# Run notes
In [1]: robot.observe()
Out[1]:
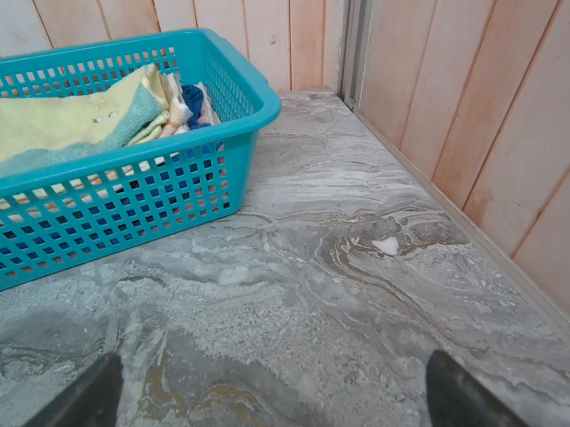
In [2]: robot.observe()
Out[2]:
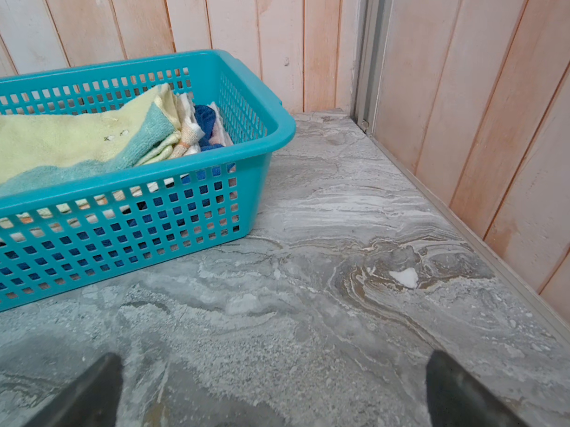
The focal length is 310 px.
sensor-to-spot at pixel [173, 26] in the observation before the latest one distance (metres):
0.409
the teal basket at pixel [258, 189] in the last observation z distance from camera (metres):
0.246
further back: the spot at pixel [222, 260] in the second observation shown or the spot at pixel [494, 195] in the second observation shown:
spot at pixel [494, 195] in the second observation shown
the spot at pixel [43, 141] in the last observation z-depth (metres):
0.287
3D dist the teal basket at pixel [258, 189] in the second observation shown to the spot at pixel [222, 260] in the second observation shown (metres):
0.070
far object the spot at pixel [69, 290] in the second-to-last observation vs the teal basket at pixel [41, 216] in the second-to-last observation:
spot at pixel [69, 290] in the second-to-last observation
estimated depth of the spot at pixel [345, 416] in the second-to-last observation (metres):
0.187
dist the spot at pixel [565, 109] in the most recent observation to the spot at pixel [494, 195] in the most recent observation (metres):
0.099
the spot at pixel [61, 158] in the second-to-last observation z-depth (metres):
0.244
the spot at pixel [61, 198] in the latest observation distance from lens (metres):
0.167
